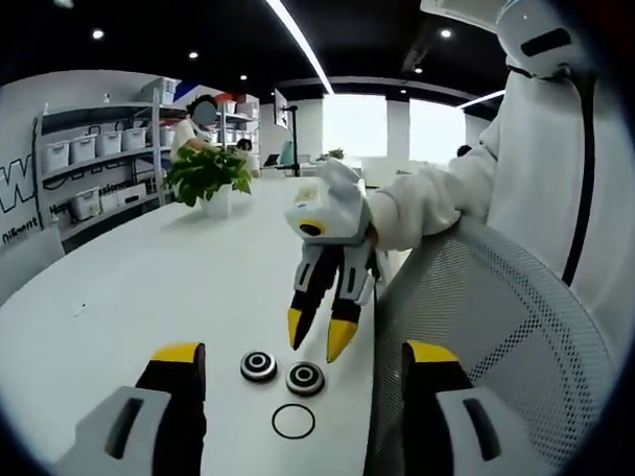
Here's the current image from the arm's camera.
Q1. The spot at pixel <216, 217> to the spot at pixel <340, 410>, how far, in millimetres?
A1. 820 millimetres

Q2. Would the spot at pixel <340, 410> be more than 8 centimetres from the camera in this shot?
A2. yes

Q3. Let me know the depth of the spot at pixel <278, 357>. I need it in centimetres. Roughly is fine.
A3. 25 centimetres

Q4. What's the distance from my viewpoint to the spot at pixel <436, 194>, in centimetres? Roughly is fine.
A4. 27 centimetres

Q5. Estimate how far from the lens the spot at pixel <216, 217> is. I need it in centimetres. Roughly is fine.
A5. 82 centimetres

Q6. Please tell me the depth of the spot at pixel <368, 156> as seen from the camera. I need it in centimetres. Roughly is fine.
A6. 525 centimetres

